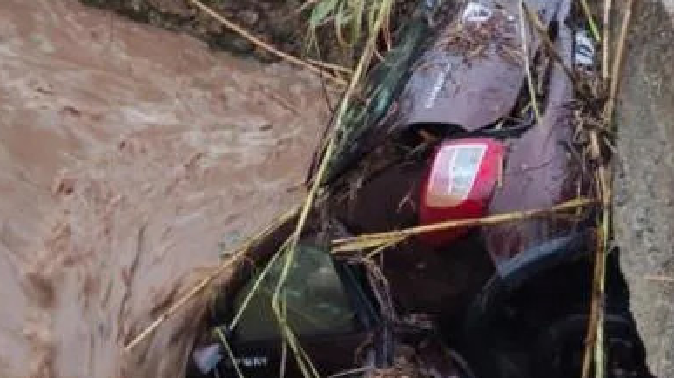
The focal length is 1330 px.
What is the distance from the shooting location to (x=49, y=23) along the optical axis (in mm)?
6843

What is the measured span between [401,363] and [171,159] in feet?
8.11

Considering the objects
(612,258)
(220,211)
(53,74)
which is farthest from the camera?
(53,74)

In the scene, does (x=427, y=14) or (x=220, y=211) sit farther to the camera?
(x=220, y=211)

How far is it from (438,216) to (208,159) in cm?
254

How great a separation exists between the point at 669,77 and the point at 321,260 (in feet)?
3.66

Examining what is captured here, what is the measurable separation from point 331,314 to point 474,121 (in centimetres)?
70

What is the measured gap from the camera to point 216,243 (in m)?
5.04

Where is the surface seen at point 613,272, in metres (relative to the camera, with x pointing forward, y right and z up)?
(3.55, 0.72, -0.22)

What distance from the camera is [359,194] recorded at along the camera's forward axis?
368cm

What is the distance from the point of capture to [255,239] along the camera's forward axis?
13.3ft

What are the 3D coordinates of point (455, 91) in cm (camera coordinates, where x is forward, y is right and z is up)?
(368, 32, 27)

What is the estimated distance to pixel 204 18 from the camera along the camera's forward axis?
699 cm

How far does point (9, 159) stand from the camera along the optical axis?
5368 millimetres

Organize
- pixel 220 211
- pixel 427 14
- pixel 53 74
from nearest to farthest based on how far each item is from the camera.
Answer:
pixel 427 14 → pixel 220 211 → pixel 53 74

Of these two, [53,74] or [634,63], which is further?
[53,74]

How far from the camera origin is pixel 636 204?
3407 mm

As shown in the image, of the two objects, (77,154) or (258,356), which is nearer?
(258,356)

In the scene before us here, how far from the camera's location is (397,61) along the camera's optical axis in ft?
13.8

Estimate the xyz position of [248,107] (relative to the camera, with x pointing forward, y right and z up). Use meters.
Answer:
(6.44, -0.43, 0.40)

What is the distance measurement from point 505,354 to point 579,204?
435 millimetres

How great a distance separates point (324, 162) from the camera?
12.7 feet

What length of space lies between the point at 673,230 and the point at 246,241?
1604 mm
